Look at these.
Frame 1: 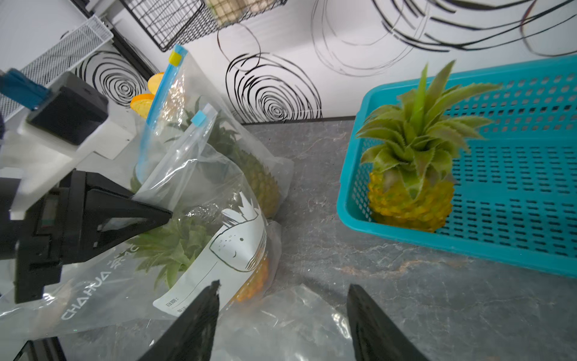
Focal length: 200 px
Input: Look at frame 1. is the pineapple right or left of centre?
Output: Right
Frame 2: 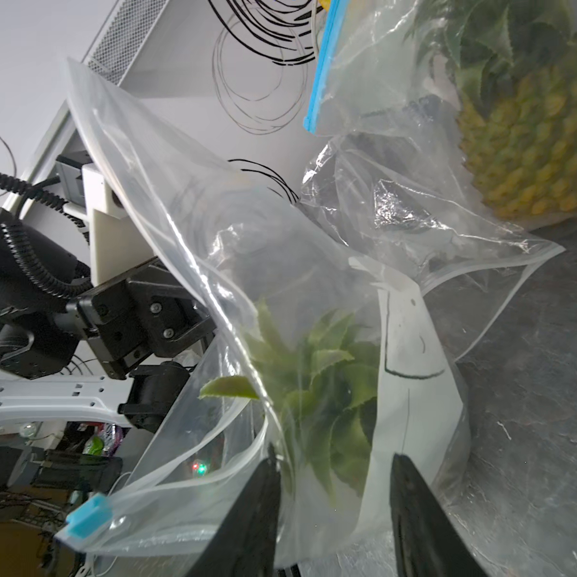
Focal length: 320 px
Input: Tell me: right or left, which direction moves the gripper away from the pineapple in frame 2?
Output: Left
